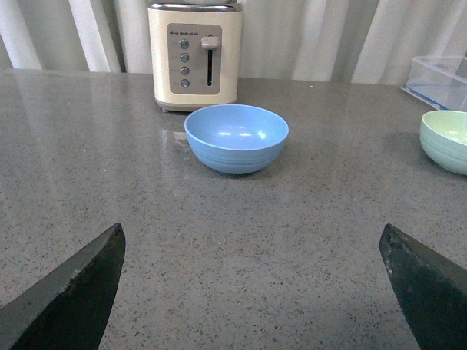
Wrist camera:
(1) Fingertips to the blue bowl @ (236, 138), what's the distance (millimetres)? Digits only.
Solution: 387
(2) Tell me the sideways offset of the green bowl @ (445, 140) relative to the end effector. Measure in millimetres. Digits only. Count right as positive.
Solution: 295
(3) What's the remaining forward stroke to the green bowl @ (445, 140) (millimetres)? Digits only.
Solution: 297
